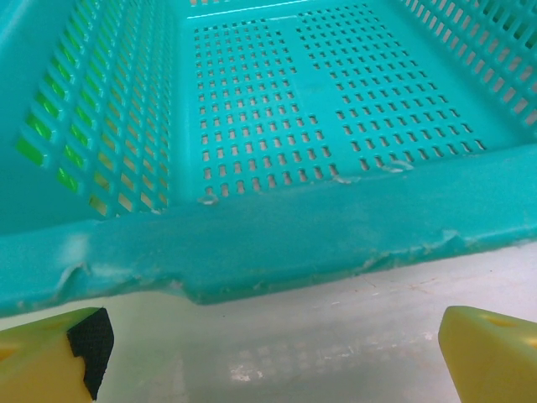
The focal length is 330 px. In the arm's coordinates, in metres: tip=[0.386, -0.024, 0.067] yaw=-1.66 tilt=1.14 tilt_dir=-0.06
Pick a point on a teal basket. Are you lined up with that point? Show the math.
Teal basket: pixel (205, 150)
Going straight down, the gripper lands at: (283, 367)
Error right in the image ≈ -0.045 m
Error up in the image ≈ 0.123 m
Image right, in the arm's axes = (cos(yaw), sin(yaw)) = (cos(-1.66), sin(-1.66)) = (-0.089, -0.996)
Image up, in the arm's axes = (-sin(yaw), cos(yaw)) = (0.996, -0.089)
Move = error right * image right + error up * image up = -0.045 * (-0.089, -0.996) + 0.123 * (0.996, -0.089) = (0.127, 0.034) m
Goal = tip + move = (0.386, -0.024) + (0.127, 0.034) = (0.513, 0.010) m
Distance to move = sqrt(0.127^2 + 0.034^2) = 0.131 m
Lined up (within 0.02 m)? 0.131 >= 0.02, so no
